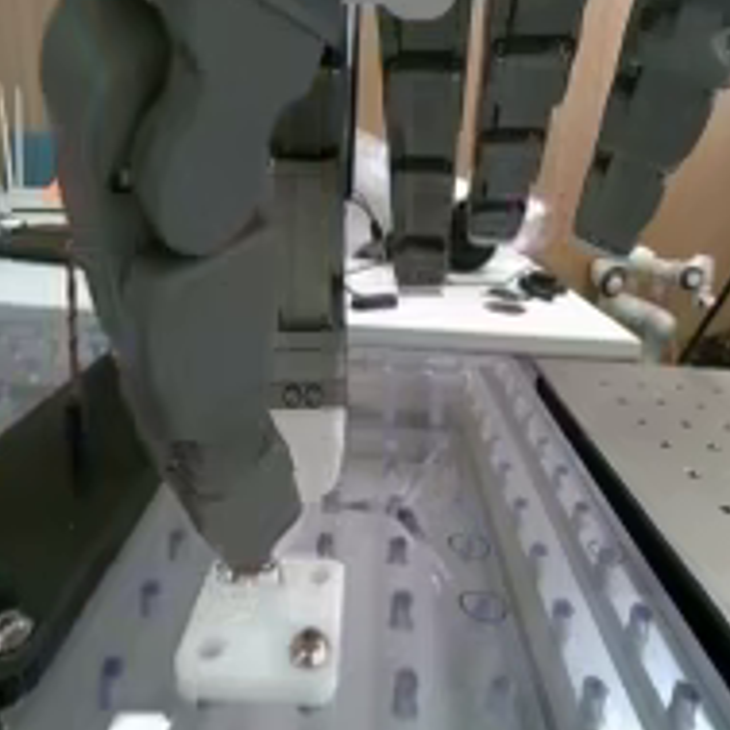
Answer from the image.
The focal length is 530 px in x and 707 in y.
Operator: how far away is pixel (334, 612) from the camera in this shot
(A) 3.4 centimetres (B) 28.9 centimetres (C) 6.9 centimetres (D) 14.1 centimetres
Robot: (D) 14.1 centimetres
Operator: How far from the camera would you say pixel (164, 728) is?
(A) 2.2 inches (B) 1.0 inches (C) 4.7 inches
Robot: (C) 4.7 inches
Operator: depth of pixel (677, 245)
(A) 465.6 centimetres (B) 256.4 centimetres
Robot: (B) 256.4 centimetres
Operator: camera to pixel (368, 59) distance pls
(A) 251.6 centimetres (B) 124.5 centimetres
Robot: (A) 251.6 centimetres
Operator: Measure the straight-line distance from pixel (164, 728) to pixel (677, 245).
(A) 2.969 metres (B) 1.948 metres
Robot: (A) 2.969 metres
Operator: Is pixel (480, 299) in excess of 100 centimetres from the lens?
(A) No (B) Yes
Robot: (A) No
